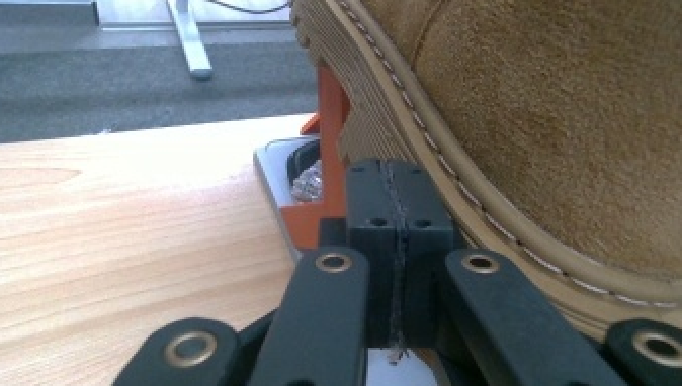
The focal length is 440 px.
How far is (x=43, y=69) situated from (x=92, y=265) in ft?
4.067

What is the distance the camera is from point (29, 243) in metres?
0.292

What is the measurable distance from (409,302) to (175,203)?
289mm

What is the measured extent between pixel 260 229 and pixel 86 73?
1.223 m

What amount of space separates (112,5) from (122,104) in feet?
1.673

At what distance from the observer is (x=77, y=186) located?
329 millimetres

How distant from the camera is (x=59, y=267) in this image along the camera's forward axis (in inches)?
11.30

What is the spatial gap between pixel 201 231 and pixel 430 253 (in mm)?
271

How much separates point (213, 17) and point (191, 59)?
33.0cm

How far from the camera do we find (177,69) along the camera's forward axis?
1.406m

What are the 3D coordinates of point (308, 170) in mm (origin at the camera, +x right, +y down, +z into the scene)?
(-24, -17, 333)

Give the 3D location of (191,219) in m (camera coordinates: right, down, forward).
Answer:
(-0.113, 0.020, 0.334)

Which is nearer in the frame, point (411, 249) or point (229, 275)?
point (411, 249)

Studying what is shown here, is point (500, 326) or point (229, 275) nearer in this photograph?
point (500, 326)

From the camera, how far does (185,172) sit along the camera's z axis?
0.361 metres

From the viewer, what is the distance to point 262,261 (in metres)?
0.326

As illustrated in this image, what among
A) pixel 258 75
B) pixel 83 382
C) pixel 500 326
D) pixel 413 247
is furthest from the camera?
pixel 258 75

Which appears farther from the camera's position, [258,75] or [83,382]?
[258,75]

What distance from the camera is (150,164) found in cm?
35.8

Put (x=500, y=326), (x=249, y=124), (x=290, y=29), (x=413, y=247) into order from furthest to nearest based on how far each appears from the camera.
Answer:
(x=290, y=29) > (x=249, y=124) > (x=413, y=247) > (x=500, y=326)

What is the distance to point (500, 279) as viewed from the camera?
72 mm

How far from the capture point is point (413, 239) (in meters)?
0.086

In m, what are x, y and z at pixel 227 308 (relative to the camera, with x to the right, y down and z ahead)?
(-0.076, 0.078, 0.296)
